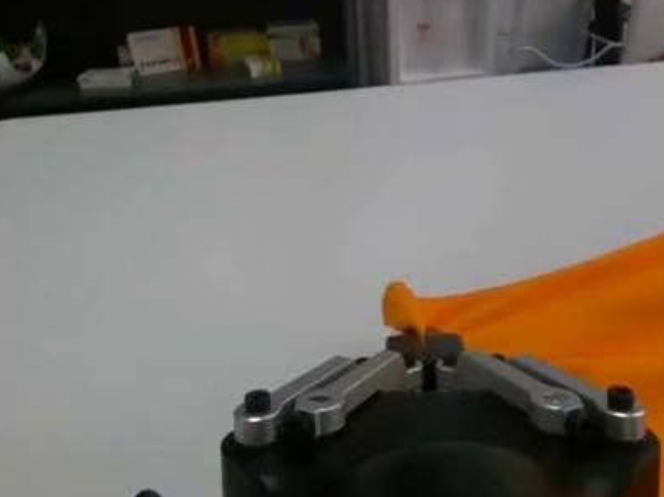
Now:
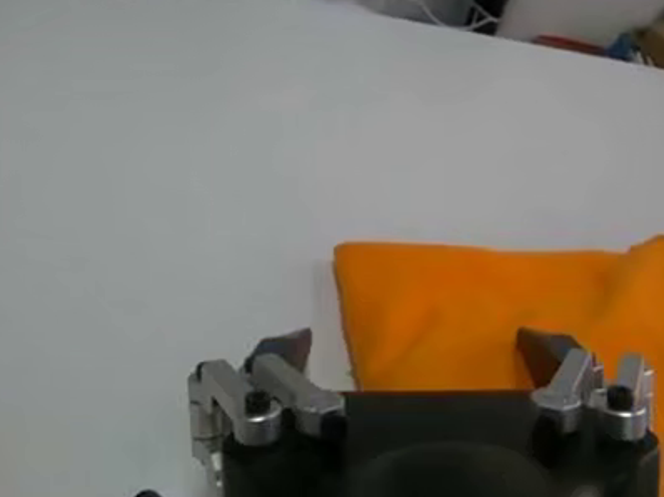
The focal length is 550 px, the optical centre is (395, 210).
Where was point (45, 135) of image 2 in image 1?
[161, 308]
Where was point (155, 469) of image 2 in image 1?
out of view
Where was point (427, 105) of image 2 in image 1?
[586, 166]
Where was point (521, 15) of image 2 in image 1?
[645, 31]
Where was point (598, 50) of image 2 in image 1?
out of view
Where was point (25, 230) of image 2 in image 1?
[139, 444]
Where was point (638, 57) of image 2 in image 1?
out of view
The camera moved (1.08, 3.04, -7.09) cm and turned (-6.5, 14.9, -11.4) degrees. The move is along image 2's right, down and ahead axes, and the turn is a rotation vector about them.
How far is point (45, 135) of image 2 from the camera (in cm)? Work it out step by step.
Match in image 1: (161, 308)
Lens distortion: small
With the camera's turn undone = (161, 308) rotated by (6.5, -14.9, 11.4) degrees = (-41, 184)
Parallax in x = -41 - 45 = -86 px
Pixels from centre = -41 - 395 = -436 px
Depth = (focal length * move right - pixels from centre * move ahead) / parallax = (550 * 1.08 - (-436) * (-7.09)) / (-86) = (594 - 3091.24) / (-86) = -2497.24 / (-86) = 29.0 cm
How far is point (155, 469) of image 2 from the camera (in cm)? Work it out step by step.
Match in image 1: out of view, so can't triangulate
Depth by eye: about 18.9 cm
